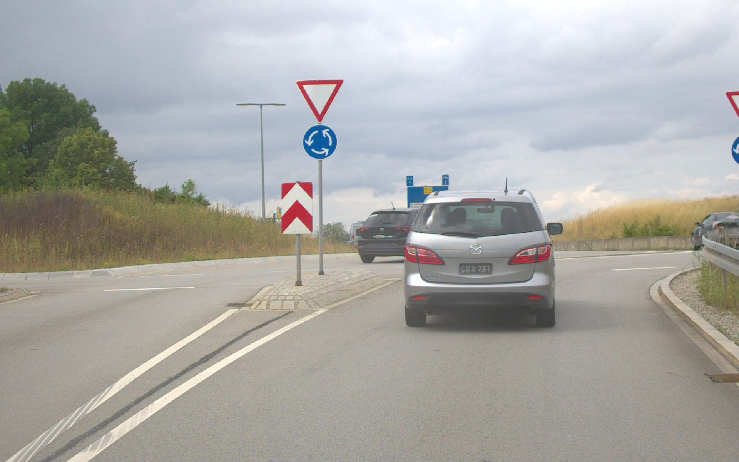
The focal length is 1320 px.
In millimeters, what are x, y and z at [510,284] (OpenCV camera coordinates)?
(1553, 625, 14284)

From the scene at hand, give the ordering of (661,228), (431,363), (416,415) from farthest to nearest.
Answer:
(661,228), (431,363), (416,415)

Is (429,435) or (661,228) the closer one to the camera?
(429,435)

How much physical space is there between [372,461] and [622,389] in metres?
3.58

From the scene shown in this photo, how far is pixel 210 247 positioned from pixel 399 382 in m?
32.3

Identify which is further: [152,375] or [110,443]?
[152,375]

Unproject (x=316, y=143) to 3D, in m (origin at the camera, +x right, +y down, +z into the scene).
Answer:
(-0.85, -1.38, 22.12)

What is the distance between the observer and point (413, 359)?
505 inches

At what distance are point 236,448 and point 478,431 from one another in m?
1.72

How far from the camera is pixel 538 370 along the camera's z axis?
12.0 meters

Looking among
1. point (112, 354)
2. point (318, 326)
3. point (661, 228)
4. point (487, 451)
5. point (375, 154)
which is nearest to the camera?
point (487, 451)

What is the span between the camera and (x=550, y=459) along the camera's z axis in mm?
7948

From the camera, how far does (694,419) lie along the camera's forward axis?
9.35 meters

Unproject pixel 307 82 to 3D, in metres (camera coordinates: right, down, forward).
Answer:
(-1.00, -2.40, 22.14)

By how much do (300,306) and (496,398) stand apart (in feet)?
25.3

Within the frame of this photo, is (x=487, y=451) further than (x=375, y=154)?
No

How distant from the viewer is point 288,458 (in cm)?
792

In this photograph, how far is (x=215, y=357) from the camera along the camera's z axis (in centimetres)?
1308

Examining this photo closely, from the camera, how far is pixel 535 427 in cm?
908

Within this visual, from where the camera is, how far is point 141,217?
44571 mm

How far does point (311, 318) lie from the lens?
57.3 feet

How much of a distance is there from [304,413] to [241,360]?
3086 millimetres

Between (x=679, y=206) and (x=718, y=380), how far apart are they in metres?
61.5
